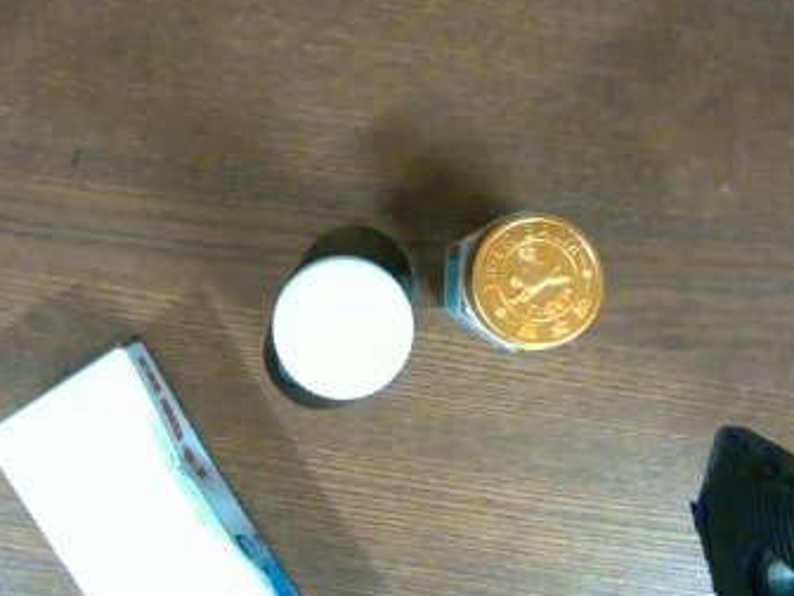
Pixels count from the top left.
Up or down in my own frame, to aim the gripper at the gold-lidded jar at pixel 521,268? Down.
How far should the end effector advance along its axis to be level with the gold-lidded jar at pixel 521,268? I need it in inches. 4.7 inches.
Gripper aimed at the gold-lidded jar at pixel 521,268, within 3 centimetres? Nope.
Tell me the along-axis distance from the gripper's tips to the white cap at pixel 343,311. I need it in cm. 6.5 centimetres.
